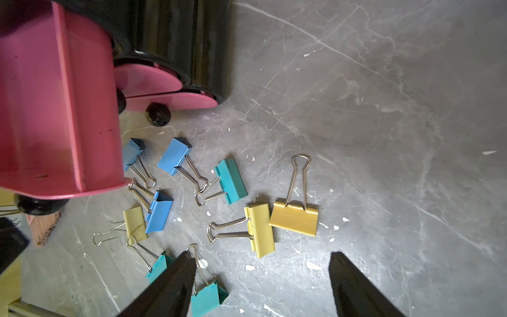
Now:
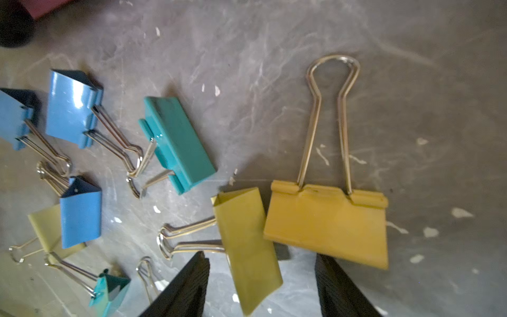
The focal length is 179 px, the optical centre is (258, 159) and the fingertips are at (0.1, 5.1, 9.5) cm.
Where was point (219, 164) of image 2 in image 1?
[249, 192]
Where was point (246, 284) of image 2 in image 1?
[260, 244]
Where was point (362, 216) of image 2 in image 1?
[309, 217]
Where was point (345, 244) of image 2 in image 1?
[300, 227]
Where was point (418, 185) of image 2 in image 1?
[330, 207]
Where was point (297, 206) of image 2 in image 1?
[284, 212]
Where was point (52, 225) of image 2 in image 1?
[134, 219]
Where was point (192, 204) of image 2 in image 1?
[231, 211]
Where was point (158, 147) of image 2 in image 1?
[221, 180]
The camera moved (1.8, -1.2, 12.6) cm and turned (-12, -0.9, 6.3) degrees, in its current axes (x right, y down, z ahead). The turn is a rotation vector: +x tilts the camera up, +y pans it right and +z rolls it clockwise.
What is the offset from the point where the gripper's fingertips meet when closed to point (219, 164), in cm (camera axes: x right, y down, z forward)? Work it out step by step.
In image 1: (249, 192)
Lens distortion: small
Corrected for the turn = (249, 192) rotated by (12, 0.9, -6.3) degrees = (254, 155)
Parallax in x = 254 - 219 = 35 px
Pixels from centre = 254 - 258 = -4 px
Depth = (focal length × move right - pixels from centre × move ahead) / parallax = (179 × 1.8 - (-4) × 12.6) / 35 = (322.2 - (-50.4)) / 35 = 372.6 / 35 = 10.6 cm
Right of the camera = (x - centre x) × depth / focal length = (219 - 258) × 10.6 / 179 = -2.3 cm
Down from the camera = (y - centre y) × depth / focal length = (164 - 159) × 10.6 / 179 = 0.3 cm
From the fingertips = (right, down, depth) - fingertips = (-2.3, 0.3, 10.6) - (0.1, 5.1, 9.5) = (-2.4, -4.8, 1.1) cm
Between the fingers? no
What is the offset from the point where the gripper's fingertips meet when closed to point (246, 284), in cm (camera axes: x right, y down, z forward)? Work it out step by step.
In image 1: (260, 244)
Lens distortion: small
Corrected for the turn = (260, 244) rotated by (12, 0.9, -6.3) degrees = (269, 201)
Parallax in y = 201 - 284 = -83 px
Pixels from centre = 201 - 159 = 42 px
Depth = (focal length × move down - pixels from centre × move ahead) / parallax = (179 × (-1.2) - 42 × 12.6) / (-83) = (-214.8 - 529.2) / (-83) = -744 / (-83) = 9.0 cm
Right of the camera ≈ -0.6 cm
Down from the camera ≈ 5.9 cm
From the fingertips = (right, down, depth) - fingertips = (-0.6, 5.9, 9.0) - (0.1, 5.1, 9.5) = (-0.7, 0.8, -0.5) cm
Between the fingers? yes
